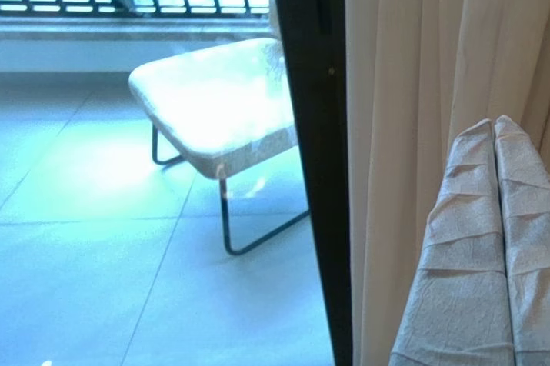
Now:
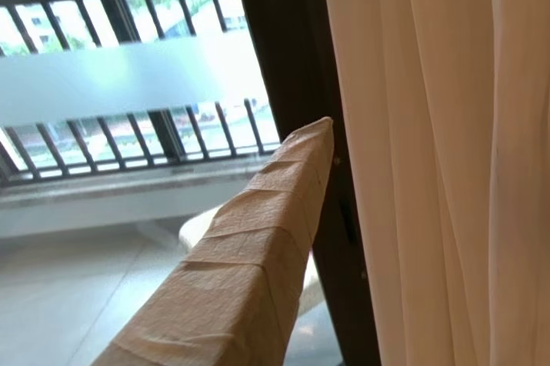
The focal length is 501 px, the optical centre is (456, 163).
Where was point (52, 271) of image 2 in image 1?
out of view
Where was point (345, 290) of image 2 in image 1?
[311, 96]
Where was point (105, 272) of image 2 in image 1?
[44, 119]
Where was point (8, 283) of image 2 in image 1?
out of view
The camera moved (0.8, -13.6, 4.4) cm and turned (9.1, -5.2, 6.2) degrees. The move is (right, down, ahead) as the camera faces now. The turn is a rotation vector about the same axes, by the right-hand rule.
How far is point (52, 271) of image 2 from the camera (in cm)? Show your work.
Same point in image 1: out of view, so can't triangulate
Depth by eye ≈ 204.0 cm
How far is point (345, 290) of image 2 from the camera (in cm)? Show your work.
Same point in image 1: (311, 96)
Lens distortion: small
With the camera's turn undone = (311, 96) rotated by (-9.1, 5.2, -6.2) degrees = (358, 190)
Parallax in y = 190 - 290 = -100 px
Pixels from centre = 190 - 163 = 27 px
Depth = (focal length × move down - pixels from centre × move ahead) / parallax = (501 × (-13.6) - 27 × 4.4) / (-100) = (-6813.6 - 118.8) / (-100) = -6932.4 / (-100) = 69.3 cm
